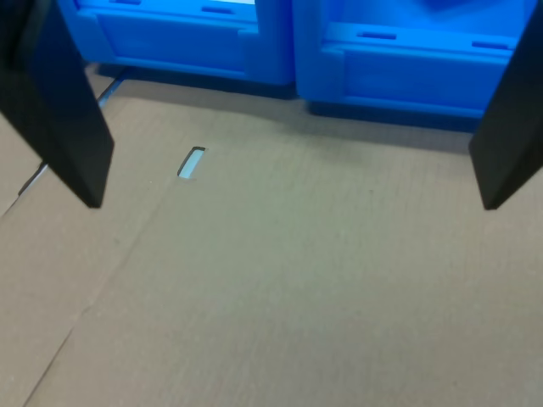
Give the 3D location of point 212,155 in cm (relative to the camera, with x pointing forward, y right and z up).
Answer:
(31.4, -3.7, 2.8)

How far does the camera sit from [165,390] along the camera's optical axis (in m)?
0.22

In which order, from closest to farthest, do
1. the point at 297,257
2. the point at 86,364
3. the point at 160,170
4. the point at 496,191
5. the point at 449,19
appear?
the point at 496,191 < the point at 86,364 < the point at 297,257 < the point at 160,170 < the point at 449,19

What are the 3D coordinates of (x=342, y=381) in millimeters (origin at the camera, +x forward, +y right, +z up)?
(218, 28, -74)

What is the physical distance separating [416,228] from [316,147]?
0.263 ft

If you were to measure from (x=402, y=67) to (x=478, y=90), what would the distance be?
0.04 metres

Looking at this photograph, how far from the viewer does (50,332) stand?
23.7 cm

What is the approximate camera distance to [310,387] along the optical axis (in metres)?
0.22

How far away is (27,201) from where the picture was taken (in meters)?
0.29

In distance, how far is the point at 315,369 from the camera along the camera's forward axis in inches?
8.71

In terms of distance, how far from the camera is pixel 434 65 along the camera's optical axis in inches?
10.95

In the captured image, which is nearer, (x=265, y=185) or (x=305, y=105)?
(x=265, y=185)

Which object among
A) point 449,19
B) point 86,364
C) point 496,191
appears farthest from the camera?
point 449,19

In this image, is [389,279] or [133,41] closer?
[389,279]

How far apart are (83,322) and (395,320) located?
0.463 ft

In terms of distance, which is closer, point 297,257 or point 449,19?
point 297,257

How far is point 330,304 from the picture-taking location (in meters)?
0.24

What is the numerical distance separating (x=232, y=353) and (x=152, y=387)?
35mm

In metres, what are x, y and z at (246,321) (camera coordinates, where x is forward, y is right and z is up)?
(0.238, -0.012, -0.054)

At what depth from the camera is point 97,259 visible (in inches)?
10.40

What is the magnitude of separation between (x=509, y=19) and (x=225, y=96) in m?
0.21

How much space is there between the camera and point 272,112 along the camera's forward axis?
0.34m
